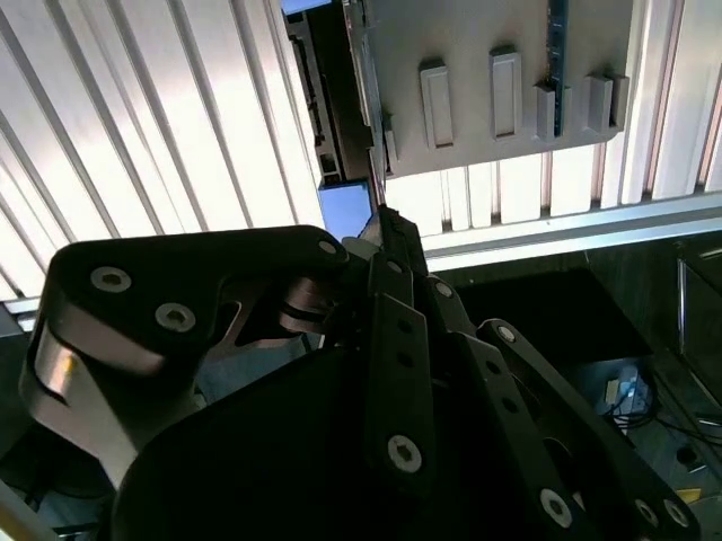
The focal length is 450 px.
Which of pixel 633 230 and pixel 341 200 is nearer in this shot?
pixel 341 200

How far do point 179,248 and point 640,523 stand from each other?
3.81 inches

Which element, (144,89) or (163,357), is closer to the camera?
(163,357)

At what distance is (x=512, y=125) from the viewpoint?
308 mm

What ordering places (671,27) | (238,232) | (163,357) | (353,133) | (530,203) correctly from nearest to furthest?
(163,357), (238,232), (353,133), (671,27), (530,203)

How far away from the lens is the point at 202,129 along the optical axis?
0.331 metres

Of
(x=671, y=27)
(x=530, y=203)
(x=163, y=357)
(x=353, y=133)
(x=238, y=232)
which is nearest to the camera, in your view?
(x=163, y=357)

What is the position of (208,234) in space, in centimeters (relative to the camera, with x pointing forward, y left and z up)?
(9.6, 3.3, 0.7)

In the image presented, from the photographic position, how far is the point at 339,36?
15.7 cm

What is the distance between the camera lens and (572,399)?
10.1 centimetres

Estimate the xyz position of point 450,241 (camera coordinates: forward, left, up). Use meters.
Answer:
(0.376, -0.077, 0.022)

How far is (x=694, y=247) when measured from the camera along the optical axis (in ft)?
3.645

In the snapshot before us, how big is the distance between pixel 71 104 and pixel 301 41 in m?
0.253

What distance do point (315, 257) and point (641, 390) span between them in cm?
122.8

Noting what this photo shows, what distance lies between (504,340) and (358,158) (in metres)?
0.101

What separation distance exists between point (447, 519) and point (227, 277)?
0.188 feet

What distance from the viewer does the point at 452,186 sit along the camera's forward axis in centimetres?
35.0

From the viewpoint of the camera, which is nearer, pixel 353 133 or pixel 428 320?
pixel 428 320

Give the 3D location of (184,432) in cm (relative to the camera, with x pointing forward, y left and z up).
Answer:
(6.1, 2.4, -2.3)

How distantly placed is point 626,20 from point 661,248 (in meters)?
1.230

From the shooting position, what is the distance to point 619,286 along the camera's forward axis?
134.8 cm

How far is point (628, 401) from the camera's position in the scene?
3.597ft

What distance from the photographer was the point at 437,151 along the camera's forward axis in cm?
31.8
